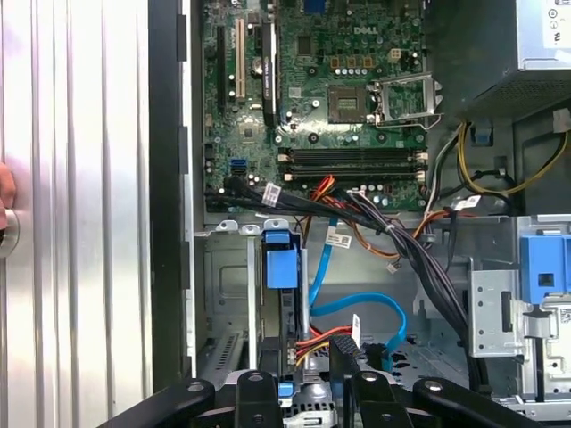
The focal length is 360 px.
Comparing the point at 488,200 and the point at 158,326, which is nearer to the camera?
the point at 158,326

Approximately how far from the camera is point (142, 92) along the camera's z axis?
15.85 inches

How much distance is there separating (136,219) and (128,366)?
166 millimetres

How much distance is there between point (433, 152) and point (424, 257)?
15.1cm

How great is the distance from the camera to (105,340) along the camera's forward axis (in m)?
0.40

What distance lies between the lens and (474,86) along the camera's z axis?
0.31 m

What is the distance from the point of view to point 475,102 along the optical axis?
317mm

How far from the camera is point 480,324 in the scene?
244 millimetres

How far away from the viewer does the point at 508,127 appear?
15.89 inches

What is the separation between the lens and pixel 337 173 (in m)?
0.38

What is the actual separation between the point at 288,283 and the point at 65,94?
0.35m

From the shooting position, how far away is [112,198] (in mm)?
400

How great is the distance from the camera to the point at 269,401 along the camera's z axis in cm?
9.6

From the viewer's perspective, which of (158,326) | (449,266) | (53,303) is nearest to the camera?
(158,326)

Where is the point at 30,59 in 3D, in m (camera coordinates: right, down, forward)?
(-0.287, -0.181, 0.398)

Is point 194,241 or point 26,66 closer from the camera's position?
point 194,241

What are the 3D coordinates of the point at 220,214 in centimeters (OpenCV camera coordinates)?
(-6.9, -0.4, 39.5)

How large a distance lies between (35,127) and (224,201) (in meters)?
0.25

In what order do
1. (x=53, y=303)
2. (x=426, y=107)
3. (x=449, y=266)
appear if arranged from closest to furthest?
(x=449, y=266)
(x=426, y=107)
(x=53, y=303)

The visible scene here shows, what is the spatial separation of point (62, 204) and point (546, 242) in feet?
1.51

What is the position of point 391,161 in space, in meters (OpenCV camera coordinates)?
(0.117, -0.061, 0.383)

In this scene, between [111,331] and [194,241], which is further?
[111,331]

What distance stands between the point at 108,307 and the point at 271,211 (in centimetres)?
22.8
